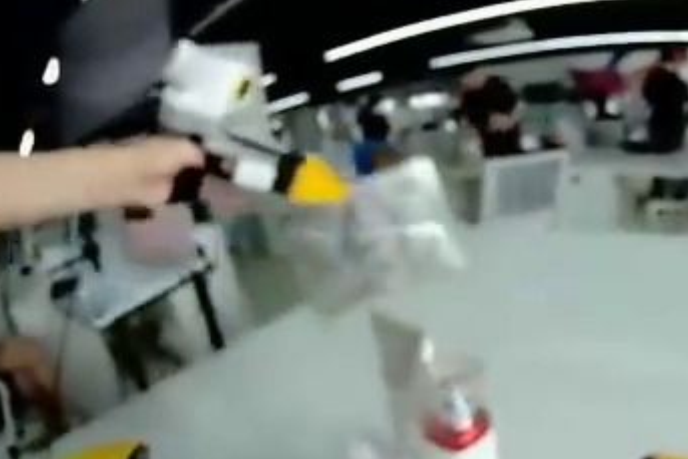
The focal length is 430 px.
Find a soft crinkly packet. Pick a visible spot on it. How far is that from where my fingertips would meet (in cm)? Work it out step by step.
Where the fingertips would meet: at (432, 435), depth: about 12.8 cm
Soft crinkly packet: at (374, 245), depth: about 38.2 cm
Ahead = object depth - fingertip depth = 38.2 - 12.8 = 25.4 cm
Right of the fingertips: about -3.2 cm
Down from the fingertips: about -7.0 cm
Total distance = sqrt(ahead^2 + right^2 + down^2) = sqrt(25.4^2 + (-3.2)^2 + (-7.0)^2) = 26.5 cm
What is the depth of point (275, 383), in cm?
57.1
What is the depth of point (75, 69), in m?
0.711
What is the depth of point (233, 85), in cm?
31.4
